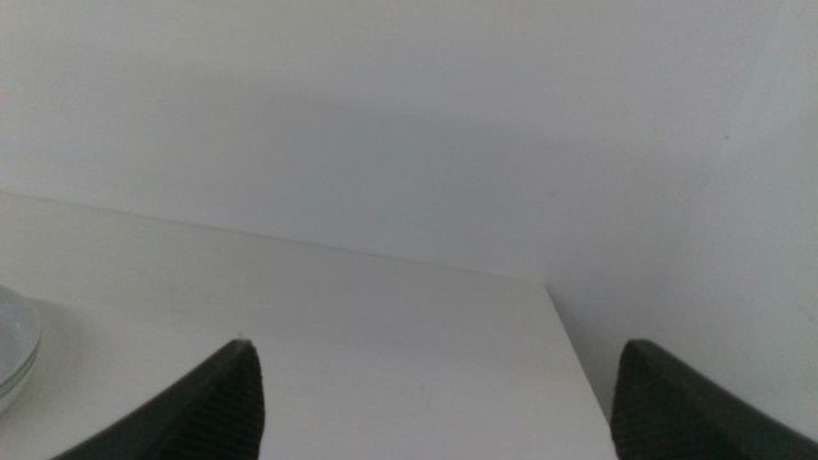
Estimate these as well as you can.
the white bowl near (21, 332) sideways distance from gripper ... left 29 centimeters
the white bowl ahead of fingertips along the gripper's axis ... 27 centimeters
